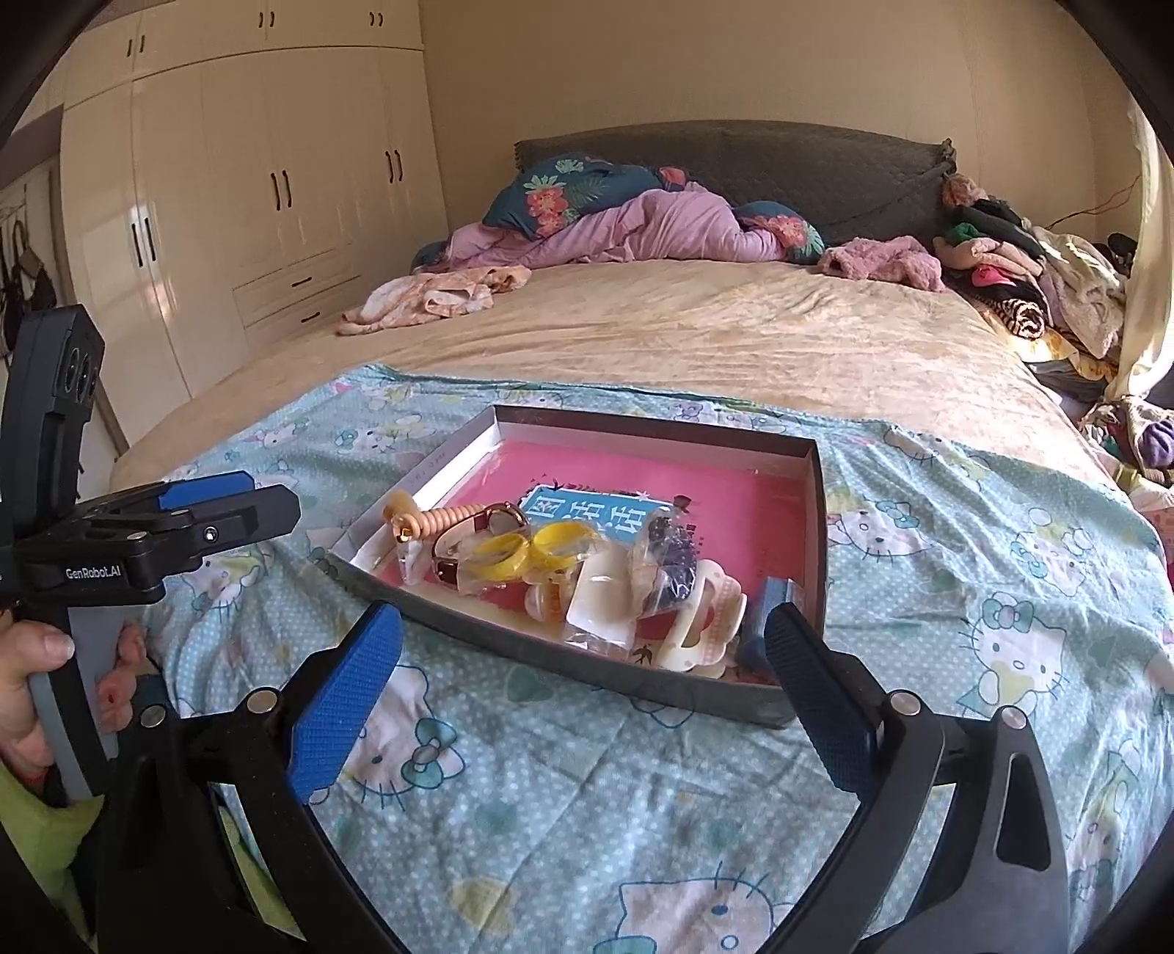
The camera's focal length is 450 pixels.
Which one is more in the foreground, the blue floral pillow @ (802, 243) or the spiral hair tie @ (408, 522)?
The spiral hair tie.

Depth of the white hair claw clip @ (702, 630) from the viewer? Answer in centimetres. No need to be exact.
21 cm.

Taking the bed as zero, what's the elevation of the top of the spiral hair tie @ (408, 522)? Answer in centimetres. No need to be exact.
6 cm.

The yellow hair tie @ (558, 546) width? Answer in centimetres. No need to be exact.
3 cm.

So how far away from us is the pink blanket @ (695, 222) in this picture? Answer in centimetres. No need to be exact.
126 cm.

